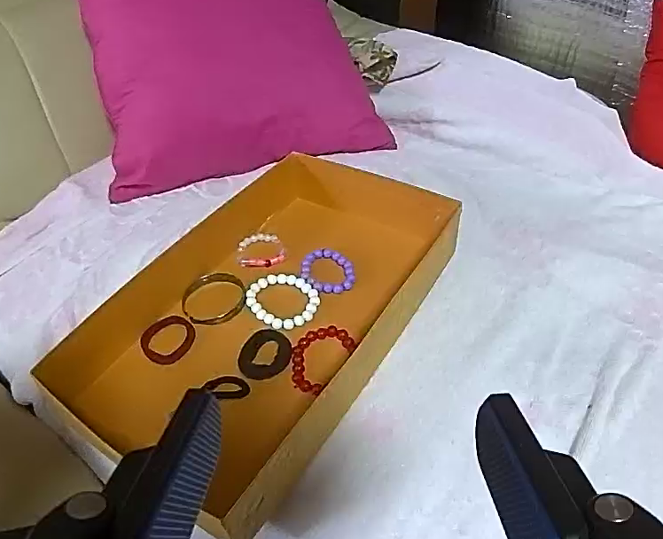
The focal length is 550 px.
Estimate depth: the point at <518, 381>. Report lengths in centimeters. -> From the lens, the point at <518, 381> is about 43.5 centimeters away.
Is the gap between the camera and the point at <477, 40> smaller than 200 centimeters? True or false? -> true
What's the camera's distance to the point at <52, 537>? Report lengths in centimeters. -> The distance between the lens and the point at <52, 537> is 7.0 centimeters.
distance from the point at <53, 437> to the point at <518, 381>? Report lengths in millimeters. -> Measured in 3D, the distance from the point at <53, 437> to the point at <518, 381> is 410 millimeters.
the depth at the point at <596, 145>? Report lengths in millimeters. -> The depth of the point at <596, 145> is 774 millimeters.
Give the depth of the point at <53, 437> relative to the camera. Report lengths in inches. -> In this image, the depth of the point at <53, 437> is roughly 16.8 inches.
